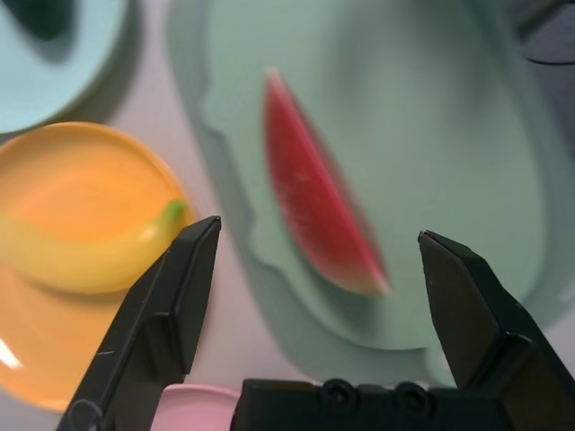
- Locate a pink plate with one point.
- column 193, row 409
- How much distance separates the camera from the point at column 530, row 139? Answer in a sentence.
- The distance between the lens and the point at column 530, row 139 is 21.3 cm.
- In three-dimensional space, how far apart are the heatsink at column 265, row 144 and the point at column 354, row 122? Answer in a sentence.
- I don't see any heatsink in this image.
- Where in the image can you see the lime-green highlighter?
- There isn't a lime-green highlighter in this view.
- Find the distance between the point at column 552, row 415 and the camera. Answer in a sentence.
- The depth at the point at column 552, row 415 is 6.7 cm.
